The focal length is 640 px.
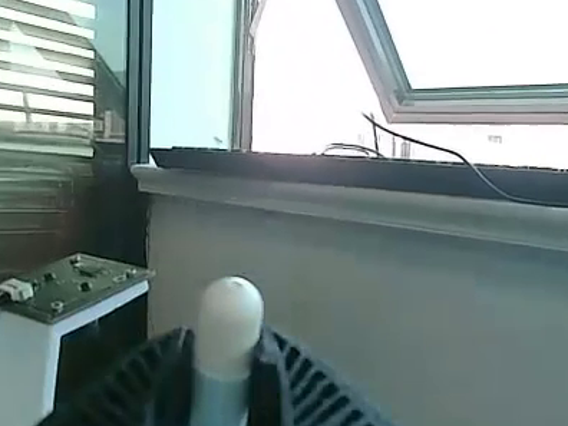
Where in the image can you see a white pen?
(230, 306)

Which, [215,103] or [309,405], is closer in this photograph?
[309,405]

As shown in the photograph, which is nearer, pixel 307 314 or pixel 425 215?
pixel 425 215

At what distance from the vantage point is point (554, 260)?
18.62 inches

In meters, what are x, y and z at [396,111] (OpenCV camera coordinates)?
(0.198, -0.180, 1.151)

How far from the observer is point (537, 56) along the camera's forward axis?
956 millimetres

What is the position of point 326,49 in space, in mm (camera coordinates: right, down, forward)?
(69, -267, 1062)

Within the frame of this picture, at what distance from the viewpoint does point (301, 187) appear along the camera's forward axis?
593 millimetres

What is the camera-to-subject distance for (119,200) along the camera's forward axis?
0.81 meters

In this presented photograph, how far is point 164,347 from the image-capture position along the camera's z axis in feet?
0.39

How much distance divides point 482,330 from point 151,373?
449mm

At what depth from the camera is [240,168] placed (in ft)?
2.10

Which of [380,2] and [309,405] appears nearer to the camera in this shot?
[309,405]

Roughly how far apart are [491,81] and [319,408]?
101.4 cm

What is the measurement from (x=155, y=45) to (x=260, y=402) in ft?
2.46

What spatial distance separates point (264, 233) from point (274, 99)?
0.37 m

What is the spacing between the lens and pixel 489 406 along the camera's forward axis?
20.30 inches

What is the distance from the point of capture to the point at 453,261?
52.7cm
